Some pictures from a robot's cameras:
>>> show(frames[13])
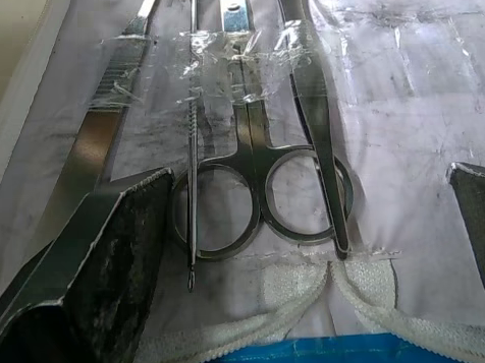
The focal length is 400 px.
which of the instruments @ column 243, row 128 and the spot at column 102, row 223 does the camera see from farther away The instruments @ column 243, row 128
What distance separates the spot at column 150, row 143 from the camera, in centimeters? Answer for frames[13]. 10.6 centimeters
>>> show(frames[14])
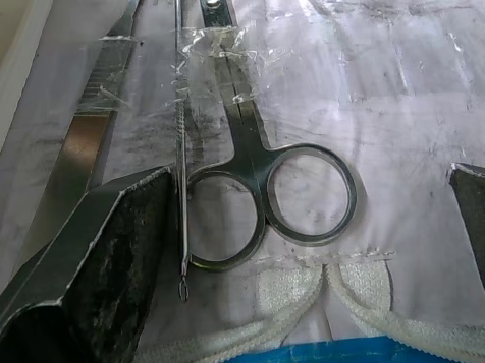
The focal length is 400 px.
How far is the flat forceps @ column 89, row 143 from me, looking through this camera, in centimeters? 10.9 centimeters
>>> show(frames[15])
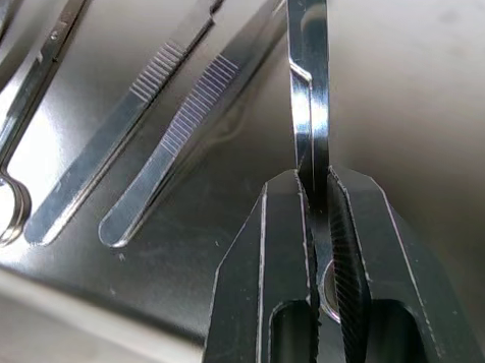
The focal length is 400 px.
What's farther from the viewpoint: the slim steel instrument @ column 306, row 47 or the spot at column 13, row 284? The spot at column 13, row 284
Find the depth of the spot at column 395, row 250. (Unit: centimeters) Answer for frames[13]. 8.4 centimeters
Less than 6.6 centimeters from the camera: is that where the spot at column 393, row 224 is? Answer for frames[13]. No
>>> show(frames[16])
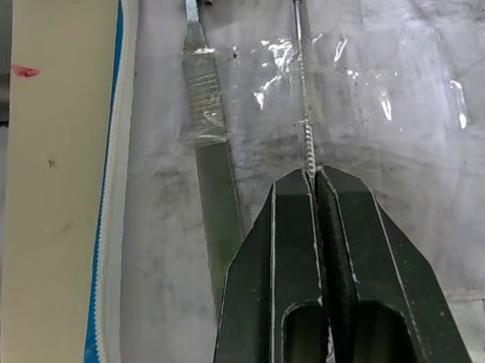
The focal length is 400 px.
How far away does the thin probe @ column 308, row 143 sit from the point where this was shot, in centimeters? 11.6 centimeters
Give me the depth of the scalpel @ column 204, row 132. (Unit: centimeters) 12.3 centimeters
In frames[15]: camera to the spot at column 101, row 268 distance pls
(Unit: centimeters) 13.3 centimeters
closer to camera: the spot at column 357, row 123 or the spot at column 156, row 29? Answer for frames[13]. The spot at column 357, row 123
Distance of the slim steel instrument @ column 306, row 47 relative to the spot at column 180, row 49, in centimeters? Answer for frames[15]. 6.4 centimeters
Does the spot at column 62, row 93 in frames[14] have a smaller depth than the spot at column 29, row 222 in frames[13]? No
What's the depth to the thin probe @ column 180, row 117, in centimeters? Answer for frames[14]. 11.2 centimeters
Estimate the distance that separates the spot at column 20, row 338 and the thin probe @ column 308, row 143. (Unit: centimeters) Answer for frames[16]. 10.4 centimeters
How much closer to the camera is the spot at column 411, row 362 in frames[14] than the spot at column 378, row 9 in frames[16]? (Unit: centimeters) 4.7 centimeters
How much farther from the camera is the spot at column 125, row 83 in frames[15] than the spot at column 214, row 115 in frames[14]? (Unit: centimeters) 3.4 centimeters
